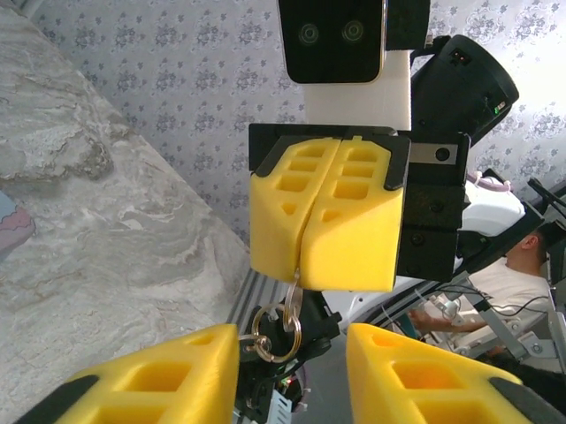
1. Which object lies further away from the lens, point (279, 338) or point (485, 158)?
point (485, 158)
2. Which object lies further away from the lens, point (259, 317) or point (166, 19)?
point (166, 19)
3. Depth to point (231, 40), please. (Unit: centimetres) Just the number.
66.7
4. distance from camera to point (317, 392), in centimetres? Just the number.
61.7
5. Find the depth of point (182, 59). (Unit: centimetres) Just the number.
68.7
